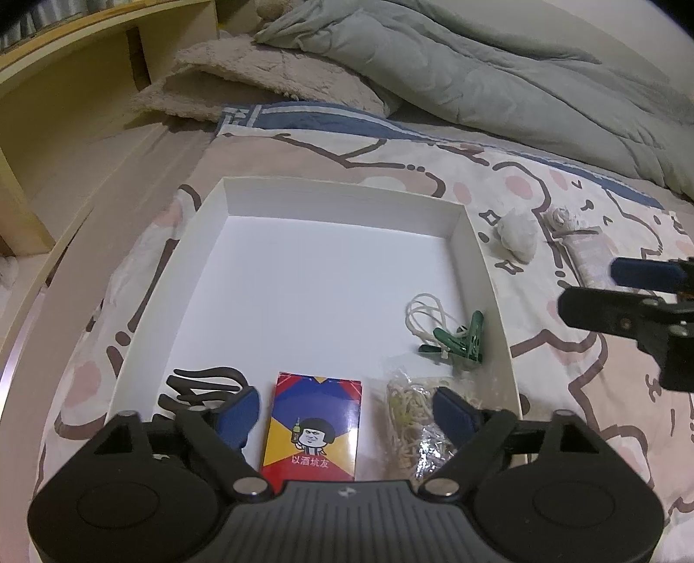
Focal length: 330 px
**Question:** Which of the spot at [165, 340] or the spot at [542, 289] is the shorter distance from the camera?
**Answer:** The spot at [165, 340].

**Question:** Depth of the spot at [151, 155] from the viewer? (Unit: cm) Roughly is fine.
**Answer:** 48 cm.

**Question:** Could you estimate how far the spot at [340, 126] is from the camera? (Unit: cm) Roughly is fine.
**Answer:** 50 cm.

